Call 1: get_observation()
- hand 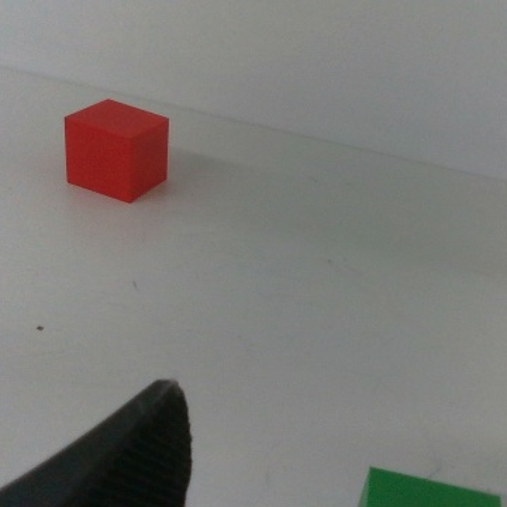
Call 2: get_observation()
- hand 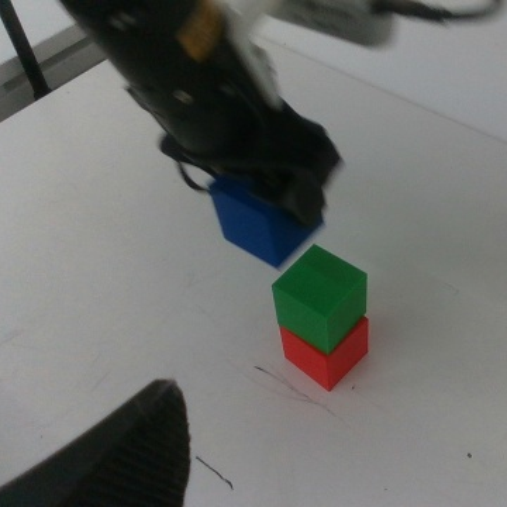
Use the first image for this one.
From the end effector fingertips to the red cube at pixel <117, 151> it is 0.376 meters.
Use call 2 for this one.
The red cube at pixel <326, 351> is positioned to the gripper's left.
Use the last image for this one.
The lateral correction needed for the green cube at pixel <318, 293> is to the left.
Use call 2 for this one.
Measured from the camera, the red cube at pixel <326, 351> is 0.472 meters away.
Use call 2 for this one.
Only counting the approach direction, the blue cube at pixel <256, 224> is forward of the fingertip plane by 0.248 meters.
